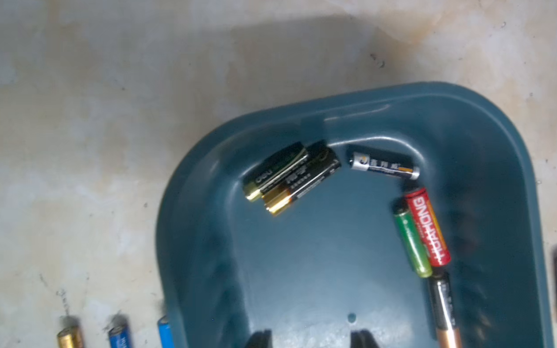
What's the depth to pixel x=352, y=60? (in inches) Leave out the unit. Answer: 7.1
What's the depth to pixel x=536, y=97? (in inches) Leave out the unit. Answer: 7.0
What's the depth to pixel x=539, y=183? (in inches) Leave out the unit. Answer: 7.1
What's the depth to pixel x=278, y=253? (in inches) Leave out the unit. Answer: 7.3
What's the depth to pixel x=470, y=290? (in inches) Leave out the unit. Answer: 6.6
